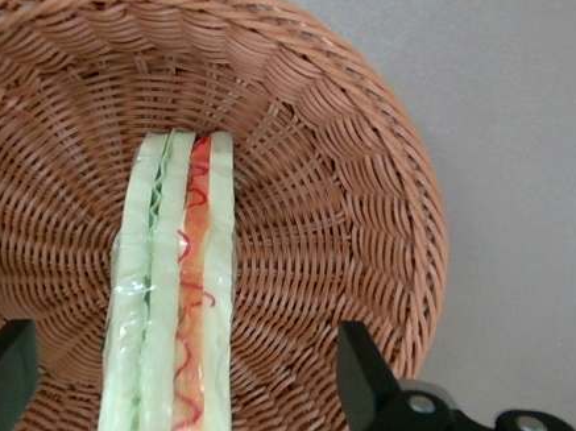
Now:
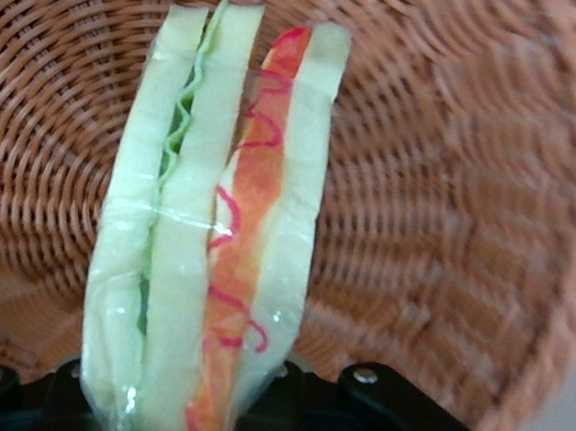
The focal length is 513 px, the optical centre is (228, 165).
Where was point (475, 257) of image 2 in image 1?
[365, 290]
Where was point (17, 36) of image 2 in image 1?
[56, 134]
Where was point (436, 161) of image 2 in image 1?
[339, 224]
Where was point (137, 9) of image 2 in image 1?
[140, 121]
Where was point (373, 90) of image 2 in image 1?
[296, 178]
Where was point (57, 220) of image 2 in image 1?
[75, 262]
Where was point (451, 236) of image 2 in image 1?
[350, 275]
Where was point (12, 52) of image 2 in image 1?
[51, 145]
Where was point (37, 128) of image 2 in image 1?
[66, 197]
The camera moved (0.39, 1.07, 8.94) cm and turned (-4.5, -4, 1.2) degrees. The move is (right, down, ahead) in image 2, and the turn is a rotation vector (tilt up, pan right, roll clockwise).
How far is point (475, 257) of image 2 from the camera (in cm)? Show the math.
Same point in image 1: (365, 290)
Lens distortion: small
Corrected for the turn = (365, 290) rotated by (4.5, 4, -1.2) degrees = (404, 247)
Parallax in x = 404 − 475 = -71 px
Pixels from centre = 404 − 228 = 176 px
Depth = (focal length × move right − pixels from centre × move ahead) ÷ parallax = (513 × 0.39 − 176 × 8.94) ÷ (-71) = (200.07 − 1573.44) ÷ (-71) = -1373.37 ÷ (-71) = 19.3 cm
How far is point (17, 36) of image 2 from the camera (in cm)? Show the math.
Same point in image 1: (56, 134)
Lens distortion: small
Corrected for the turn = (56, 134) rotated by (4.5, 4, -1.2) degrees = (93, 98)
Parallax in x = 93 − 17 = 76 px
Pixels from centre = 93 − 228 = -135 px
Depth = (focal length × move right − pixels from centre × move ahead) ÷ parallax = (513 × 0.39 − (-135) × 8.94) ÷ 76 = (200.07 − (-1206.9)) ÷ 76 = 1406.97 ÷ 76 = 18.5 cm
